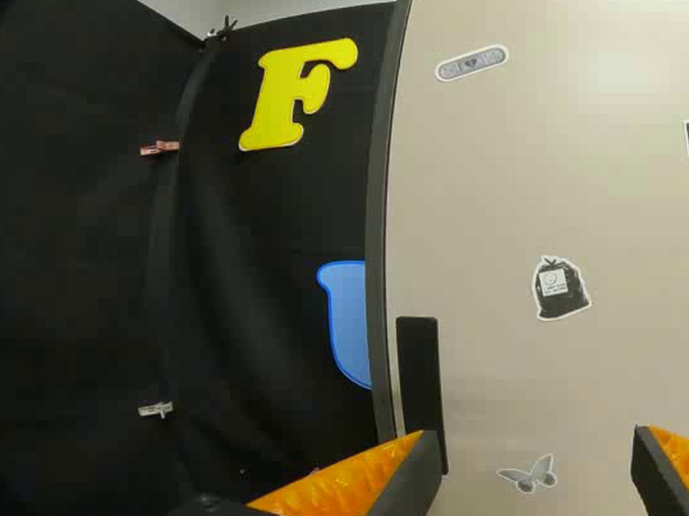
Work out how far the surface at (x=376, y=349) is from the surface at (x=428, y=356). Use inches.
Approx. 1.8 inches.
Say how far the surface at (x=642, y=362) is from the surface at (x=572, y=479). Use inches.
Approx. 5.2 inches.
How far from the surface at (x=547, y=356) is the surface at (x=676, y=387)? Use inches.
Approx. 4.2 inches.
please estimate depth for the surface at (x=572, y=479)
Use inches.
Approx. 10.2 inches.
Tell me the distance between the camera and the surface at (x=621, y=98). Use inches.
Approx. 9.8 inches.
